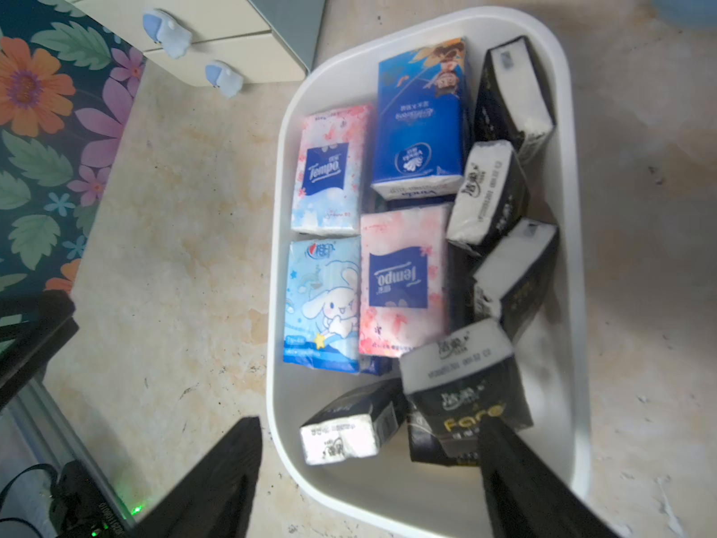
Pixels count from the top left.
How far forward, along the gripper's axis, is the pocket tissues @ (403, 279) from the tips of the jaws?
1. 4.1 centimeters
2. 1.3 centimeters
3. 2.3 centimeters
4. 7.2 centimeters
4
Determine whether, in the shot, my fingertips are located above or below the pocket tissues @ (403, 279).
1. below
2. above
1
